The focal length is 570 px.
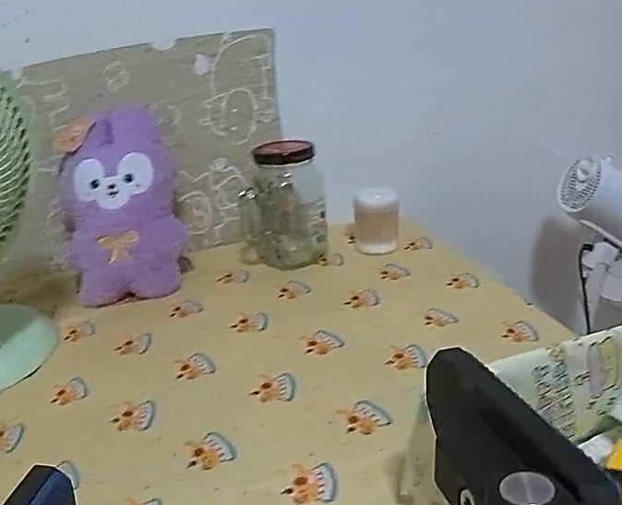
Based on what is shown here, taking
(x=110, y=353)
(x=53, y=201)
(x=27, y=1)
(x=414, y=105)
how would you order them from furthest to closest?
(x=414, y=105), (x=53, y=201), (x=27, y=1), (x=110, y=353)

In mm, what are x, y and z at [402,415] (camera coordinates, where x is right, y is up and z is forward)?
(70, -122, 413)

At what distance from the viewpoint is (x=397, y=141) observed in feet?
2.584

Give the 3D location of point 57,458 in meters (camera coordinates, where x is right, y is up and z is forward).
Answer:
(-0.194, -0.154, 0.382)

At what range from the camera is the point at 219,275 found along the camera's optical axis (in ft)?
2.201

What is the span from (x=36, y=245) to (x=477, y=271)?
1.789 ft

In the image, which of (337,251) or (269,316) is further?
(337,251)

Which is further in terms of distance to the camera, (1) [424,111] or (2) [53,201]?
(1) [424,111]

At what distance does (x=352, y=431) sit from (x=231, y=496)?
0.339 feet

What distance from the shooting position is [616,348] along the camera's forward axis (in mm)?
318

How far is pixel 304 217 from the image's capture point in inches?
25.87

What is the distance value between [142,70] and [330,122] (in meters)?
0.254

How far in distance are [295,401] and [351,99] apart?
451mm

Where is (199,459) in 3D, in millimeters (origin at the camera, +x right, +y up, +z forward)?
(-79, -147, 382)

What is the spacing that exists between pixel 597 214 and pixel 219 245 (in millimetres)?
531

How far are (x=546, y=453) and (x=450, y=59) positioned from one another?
0.781m

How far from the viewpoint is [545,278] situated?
976 mm

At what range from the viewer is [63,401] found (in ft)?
1.484

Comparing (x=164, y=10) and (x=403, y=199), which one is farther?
(x=403, y=199)

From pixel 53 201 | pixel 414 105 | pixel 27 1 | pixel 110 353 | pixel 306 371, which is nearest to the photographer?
pixel 306 371

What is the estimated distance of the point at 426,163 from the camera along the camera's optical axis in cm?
81.6

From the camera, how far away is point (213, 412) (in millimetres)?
430

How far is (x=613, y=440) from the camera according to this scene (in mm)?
310
